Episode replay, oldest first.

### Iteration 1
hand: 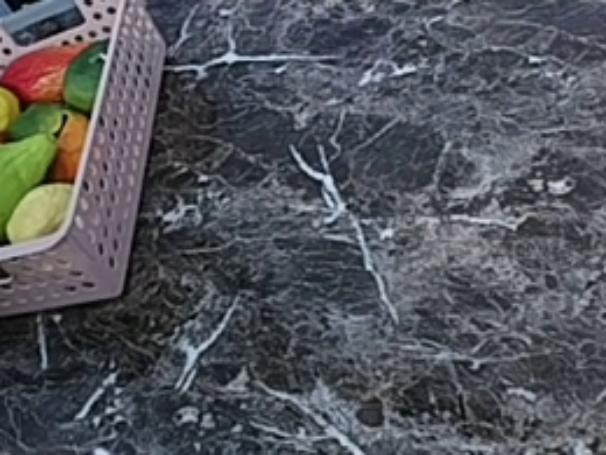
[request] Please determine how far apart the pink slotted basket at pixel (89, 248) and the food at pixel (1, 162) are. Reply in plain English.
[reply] Best guess: 107 mm.

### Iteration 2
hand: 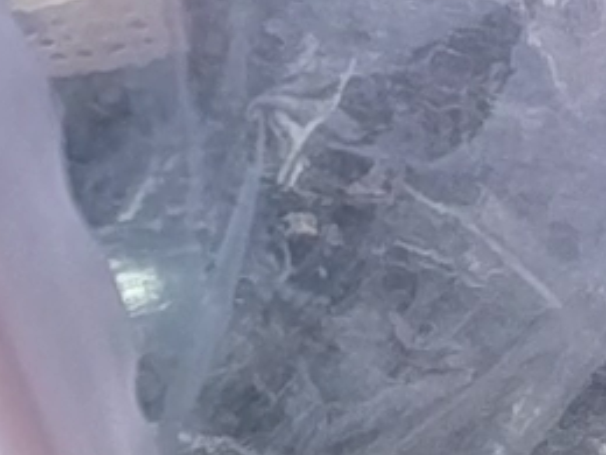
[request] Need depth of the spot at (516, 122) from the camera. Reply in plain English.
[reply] The depth is 329 mm.
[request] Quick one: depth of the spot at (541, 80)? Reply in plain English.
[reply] Its depth is about 333 mm.
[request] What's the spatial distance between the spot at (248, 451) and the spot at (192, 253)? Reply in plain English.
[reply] Roughly 85 mm in a straight line.
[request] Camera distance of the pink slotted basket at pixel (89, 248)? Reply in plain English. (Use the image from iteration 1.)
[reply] 500 mm from the camera.

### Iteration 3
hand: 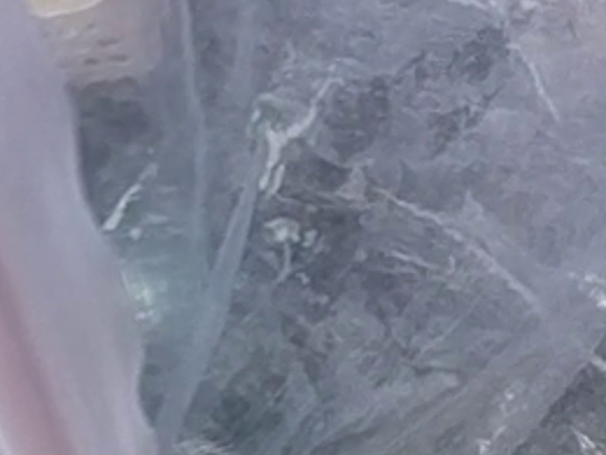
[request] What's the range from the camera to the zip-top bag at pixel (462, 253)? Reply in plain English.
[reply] The zip-top bag at pixel (462, 253) sits about 324 mm away.
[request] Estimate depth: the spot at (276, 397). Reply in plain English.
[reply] Approximately 313 mm.
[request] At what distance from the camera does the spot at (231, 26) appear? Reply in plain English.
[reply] The depth is 347 mm.

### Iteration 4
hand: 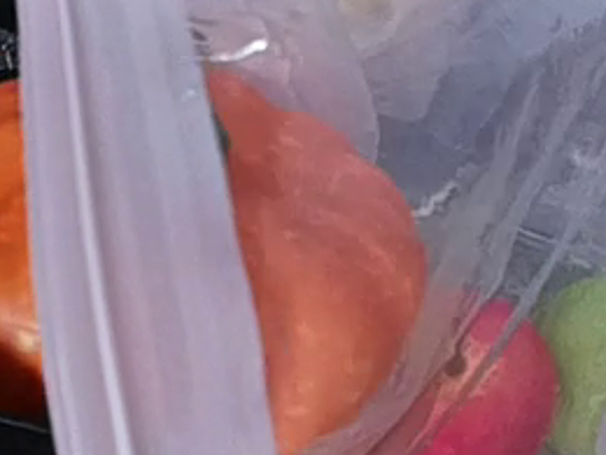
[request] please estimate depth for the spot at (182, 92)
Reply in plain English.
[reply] Around 99 mm.

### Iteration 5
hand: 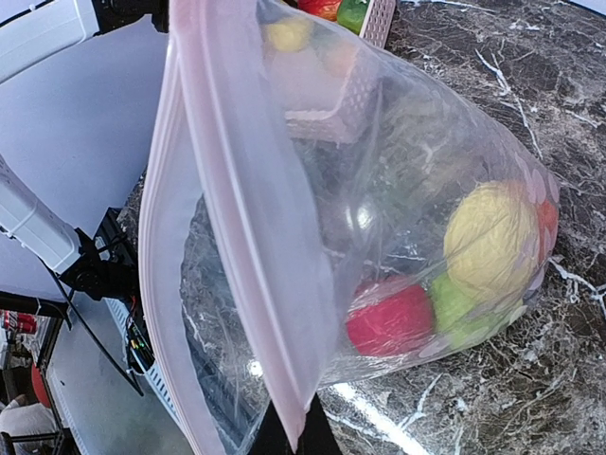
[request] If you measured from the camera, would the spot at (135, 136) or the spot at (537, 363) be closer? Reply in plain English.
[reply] The spot at (537, 363).
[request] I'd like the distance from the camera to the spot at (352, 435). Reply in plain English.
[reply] Roughly 290 mm from the viewpoint.
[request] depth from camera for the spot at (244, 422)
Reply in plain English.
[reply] That's 349 mm.

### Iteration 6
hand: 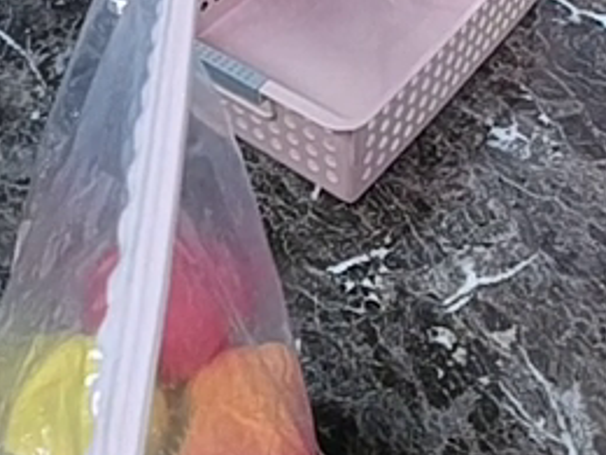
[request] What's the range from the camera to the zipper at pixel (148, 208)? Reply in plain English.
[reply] It's 129 mm away.
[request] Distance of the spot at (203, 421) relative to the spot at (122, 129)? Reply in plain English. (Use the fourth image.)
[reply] The distance is about 35 mm.
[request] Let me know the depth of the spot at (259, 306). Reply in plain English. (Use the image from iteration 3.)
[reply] The depth is 325 mm.
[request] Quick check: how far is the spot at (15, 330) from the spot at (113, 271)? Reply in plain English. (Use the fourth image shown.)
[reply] About 24 mm, straight-line.
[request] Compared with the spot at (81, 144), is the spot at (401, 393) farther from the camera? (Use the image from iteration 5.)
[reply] no
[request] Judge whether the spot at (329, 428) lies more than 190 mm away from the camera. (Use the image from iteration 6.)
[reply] yes
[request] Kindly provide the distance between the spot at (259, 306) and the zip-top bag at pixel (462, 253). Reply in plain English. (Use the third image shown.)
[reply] I get 86 mm.
